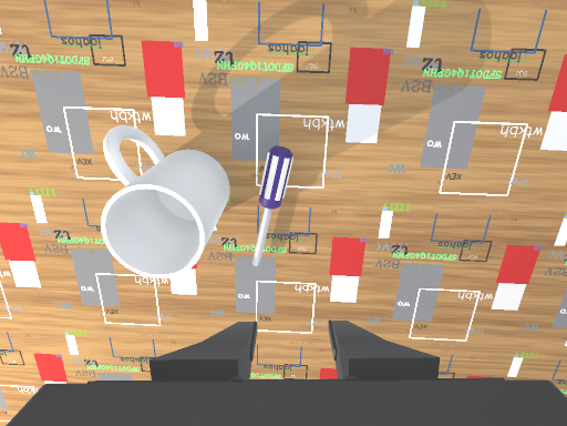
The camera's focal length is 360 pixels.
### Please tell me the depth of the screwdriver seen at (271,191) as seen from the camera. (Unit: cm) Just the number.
30.6

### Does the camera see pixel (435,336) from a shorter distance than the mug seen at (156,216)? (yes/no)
no

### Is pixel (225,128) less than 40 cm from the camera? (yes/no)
yes

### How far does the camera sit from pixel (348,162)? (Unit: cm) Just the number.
31.5

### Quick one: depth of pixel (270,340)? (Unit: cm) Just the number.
39.3

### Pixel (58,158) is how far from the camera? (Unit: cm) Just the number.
32.3

